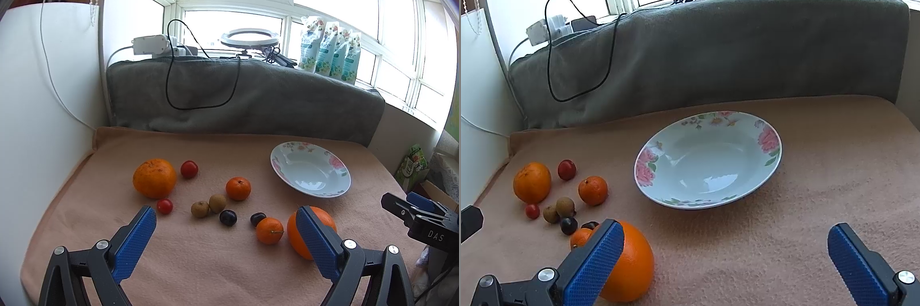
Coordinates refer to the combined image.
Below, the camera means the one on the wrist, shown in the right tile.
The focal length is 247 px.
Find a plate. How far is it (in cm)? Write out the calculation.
Location: (765, 163)
Opposite edges: (634, 178), (781, 143)
Apparent size = √((781 − 634)² + (178 − 143)²) = 151 px
Actual size ≈ 17.5 cm
Distance from the camera = focal length × actual size ÷ apparent size = 247 × 17.5 ÷ 151 = 28.6 cm
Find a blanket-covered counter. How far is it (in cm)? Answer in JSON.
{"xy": [782, 281], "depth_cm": 17.9}
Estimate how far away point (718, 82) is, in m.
0.386
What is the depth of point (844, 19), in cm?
30.1
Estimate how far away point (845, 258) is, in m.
0.085
